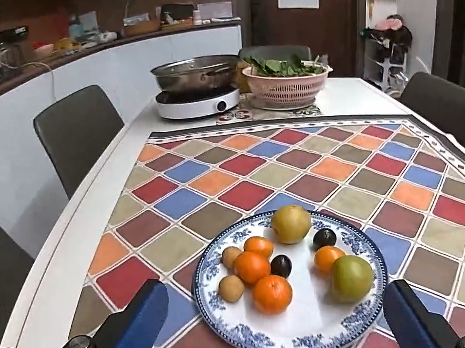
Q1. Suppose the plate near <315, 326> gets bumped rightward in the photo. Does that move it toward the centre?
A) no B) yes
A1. A

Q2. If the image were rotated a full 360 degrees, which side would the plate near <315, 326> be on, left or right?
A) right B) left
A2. A

